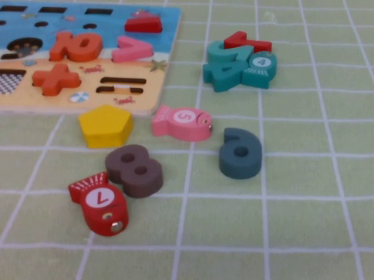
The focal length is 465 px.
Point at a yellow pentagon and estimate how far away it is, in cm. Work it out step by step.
Location: (106, 125)
Edges: (81, 128), (133, 124)
Size in pixels = sqrt((133 - 81)^2 + (128 - 124)^2) = 52 px
Real size: about 4.2 cm
Depth = focal length * real size / size in pixels = 465 * 4.2 / 52 = 37.6 cm
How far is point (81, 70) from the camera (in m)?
0.450
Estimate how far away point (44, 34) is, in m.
0.496
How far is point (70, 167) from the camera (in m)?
0.361
